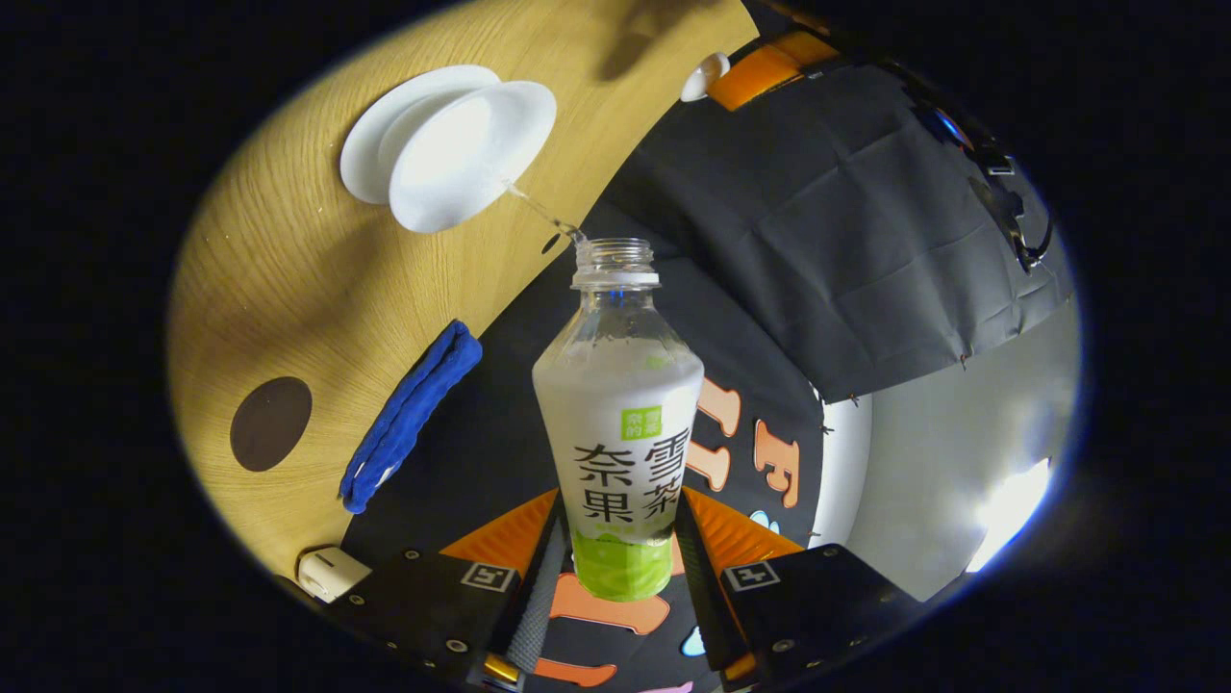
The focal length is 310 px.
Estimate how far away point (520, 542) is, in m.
0.085
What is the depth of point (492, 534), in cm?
8.7
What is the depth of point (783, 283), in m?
0.882
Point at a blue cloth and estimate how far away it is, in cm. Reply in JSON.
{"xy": [455, 352], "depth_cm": 38.1}
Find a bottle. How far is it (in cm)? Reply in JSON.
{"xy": [617, 373], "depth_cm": 8.1}
